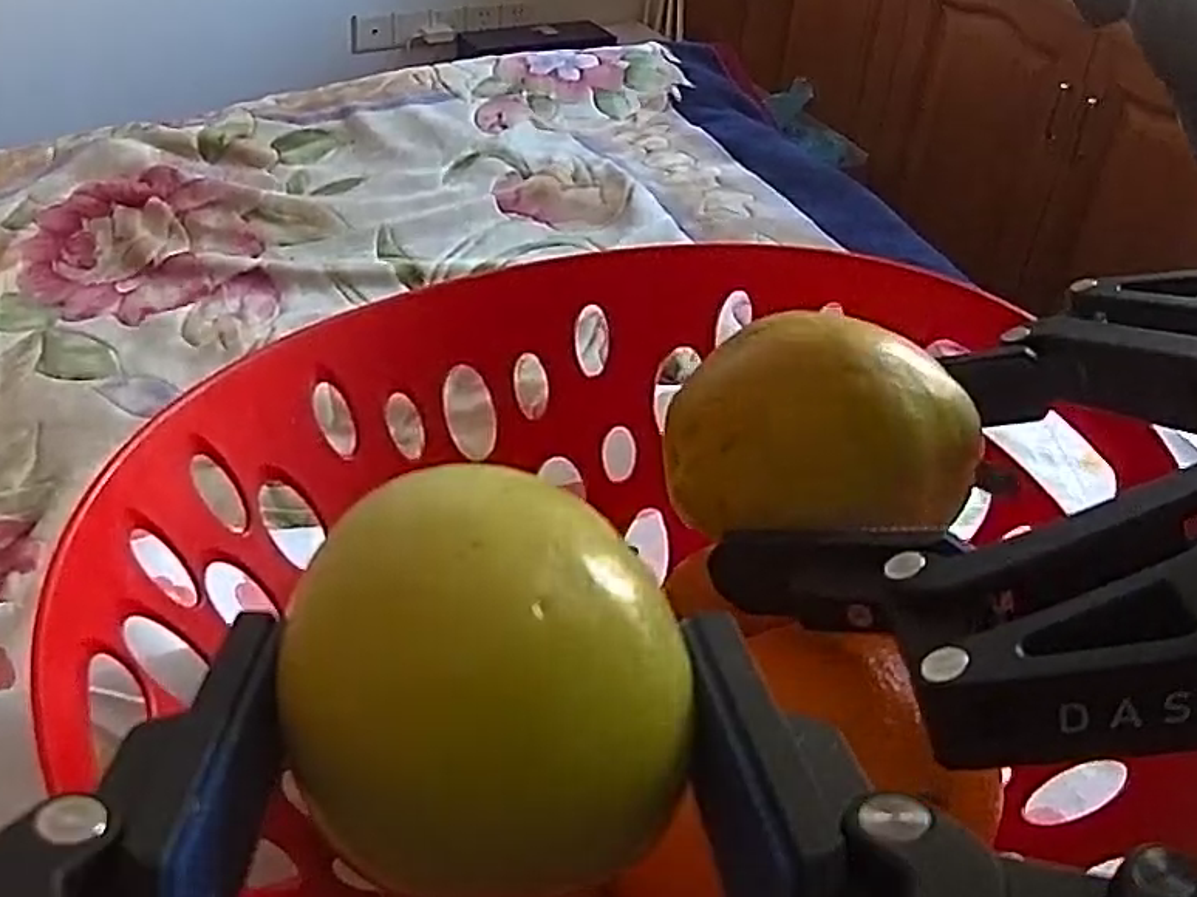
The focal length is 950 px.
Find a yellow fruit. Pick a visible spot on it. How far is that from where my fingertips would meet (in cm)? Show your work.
Where the fingertips would meet: pixel (485, 640), depth ≈ 13.1 cm
Yellow fruit: pixel (484, 688), depth ≈ 9.1 cm
Ahead = object depth - fingertip depth = 9.1 - 13.1 = -4.0 cm
Right of the fingertips ≈ 0.0 cm
Down from the fingertips ≈ -0.6 cm
Total distance = sqrt(ahead^2 + right^2 + down^2) = sqrt((-4.0)^2 + 0.0^2 + (-0.6)^2) = 4.0 cm
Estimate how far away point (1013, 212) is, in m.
1.397
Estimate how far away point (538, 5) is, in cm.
205.4
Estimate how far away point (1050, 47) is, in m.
1.220
